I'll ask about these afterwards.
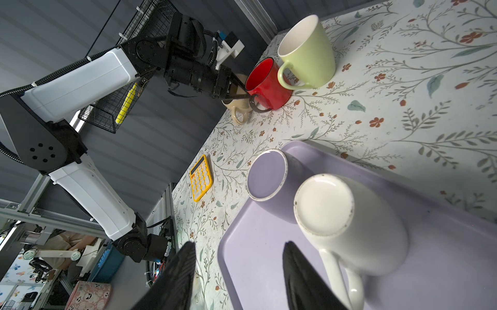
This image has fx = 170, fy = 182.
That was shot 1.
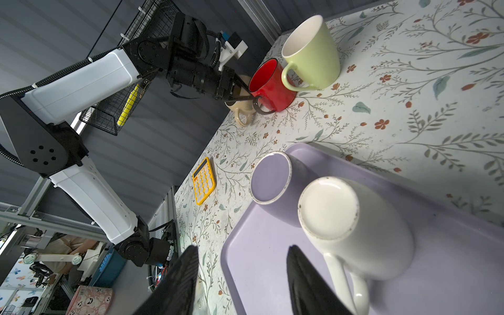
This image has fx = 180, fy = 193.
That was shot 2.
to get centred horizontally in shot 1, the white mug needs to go left.
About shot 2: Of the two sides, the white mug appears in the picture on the right.
